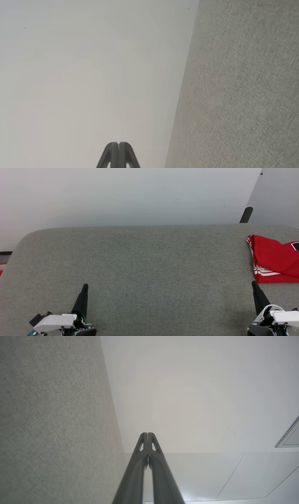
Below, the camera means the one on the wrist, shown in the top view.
the spot at <274, 140> camera depth (millimeters): 172
the spot at <221, 28> camera range (millimeters): 262
depth to the spot at <171, 92> (millimeters): 578
camera-to-spot at <15, 46> distance (millimeters): 443
the spot at <155, 51> range from camera (millimeters): 536
camera range to the spot at <1, 76> (millimeters): 447
distance between the spot at <1, 76> and the spot at <102, 42> (millimeters): 248
